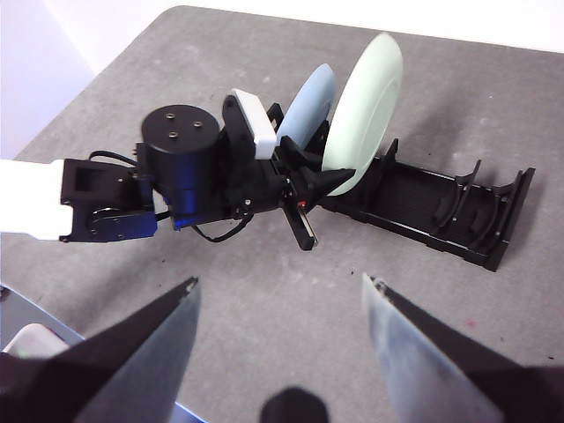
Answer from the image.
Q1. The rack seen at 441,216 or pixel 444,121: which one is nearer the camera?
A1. rack seen at 441,216

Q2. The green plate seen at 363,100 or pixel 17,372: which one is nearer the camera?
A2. pixel 17,372

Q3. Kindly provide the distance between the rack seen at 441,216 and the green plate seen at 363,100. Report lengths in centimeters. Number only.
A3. 24.9

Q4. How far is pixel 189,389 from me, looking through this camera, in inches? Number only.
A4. 20.4

